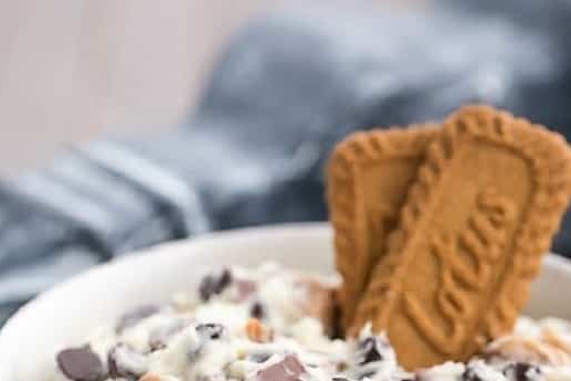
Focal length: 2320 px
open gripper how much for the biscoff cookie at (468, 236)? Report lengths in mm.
~35 millimeters
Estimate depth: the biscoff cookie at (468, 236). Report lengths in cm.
~55.6 centimeters
